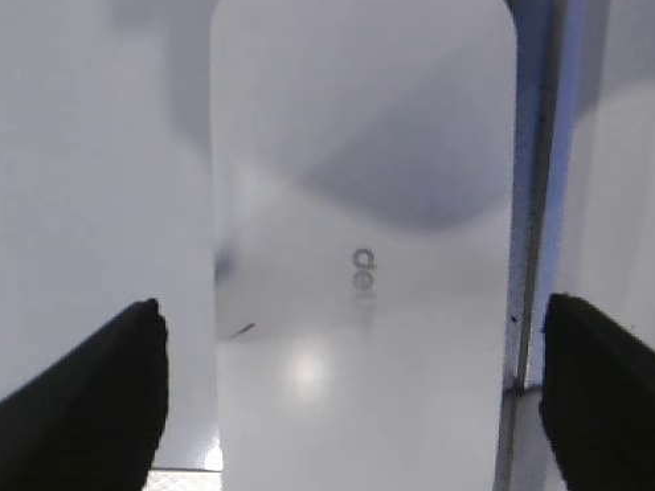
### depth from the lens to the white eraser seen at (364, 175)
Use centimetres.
I'd say 13.4 cm.

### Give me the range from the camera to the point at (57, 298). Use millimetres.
Somewhere near 178 mm.

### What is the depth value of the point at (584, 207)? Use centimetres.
17.8 cm, roughly.

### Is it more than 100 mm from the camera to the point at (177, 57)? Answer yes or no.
yes

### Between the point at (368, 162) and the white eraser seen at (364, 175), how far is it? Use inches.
They're about 0.1 in apart.

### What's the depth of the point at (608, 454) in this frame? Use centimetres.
The point at (608, 454) sits about 9.6 cm away.

